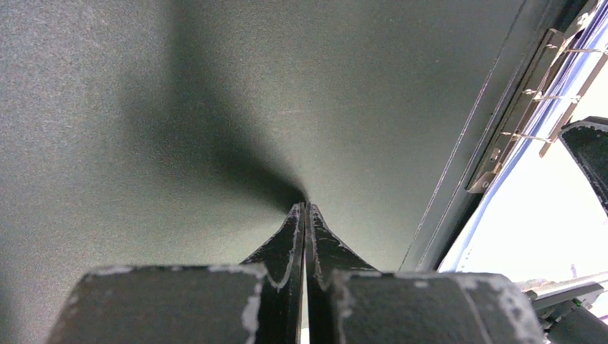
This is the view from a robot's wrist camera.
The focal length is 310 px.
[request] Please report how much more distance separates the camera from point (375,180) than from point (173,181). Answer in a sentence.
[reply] That's about 4.3 cm.
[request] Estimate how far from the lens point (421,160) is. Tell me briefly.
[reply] Roughly 17.0 cm.
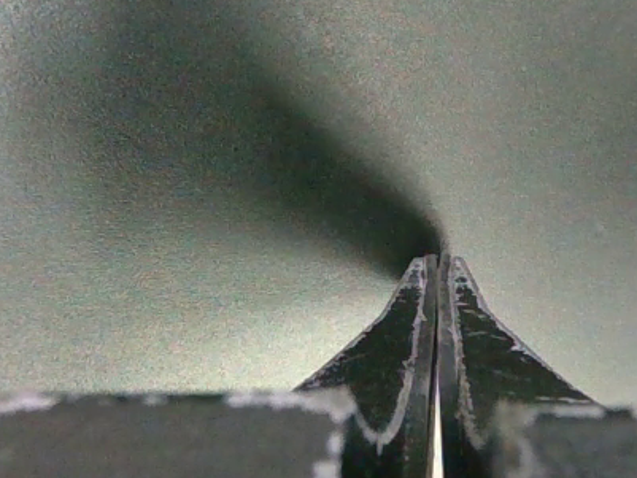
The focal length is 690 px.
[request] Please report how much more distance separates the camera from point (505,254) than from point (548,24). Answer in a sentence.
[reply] That's about 2.9 cm.
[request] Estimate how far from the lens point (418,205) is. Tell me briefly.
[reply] Roughly 14.0 cm.
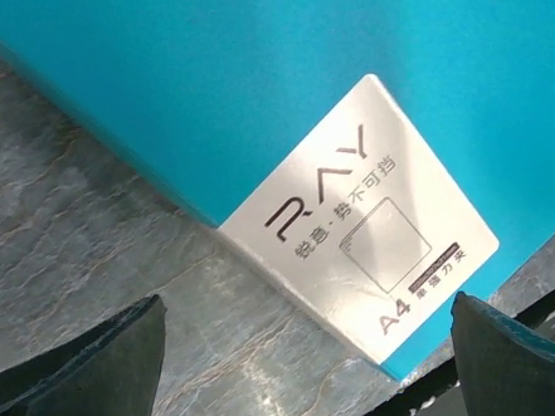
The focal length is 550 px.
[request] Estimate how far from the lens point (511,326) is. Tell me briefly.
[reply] Roughly 11.4 cm.
